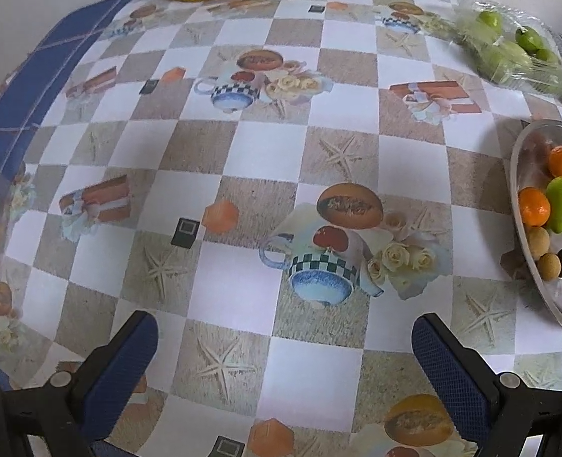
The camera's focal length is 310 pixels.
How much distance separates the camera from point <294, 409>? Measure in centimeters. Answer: Looks like 18.8 cm.
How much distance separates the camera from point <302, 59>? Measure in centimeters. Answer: Looks like 30.5 cm.
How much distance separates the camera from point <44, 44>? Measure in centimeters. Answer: Looks like 43.4 cm.
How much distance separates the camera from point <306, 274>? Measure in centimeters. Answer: Looks like 22.2 cm.
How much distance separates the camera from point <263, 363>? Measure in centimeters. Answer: Looks like 20.3 cm.
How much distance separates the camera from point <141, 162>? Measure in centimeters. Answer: Looks like 27.5 cm.
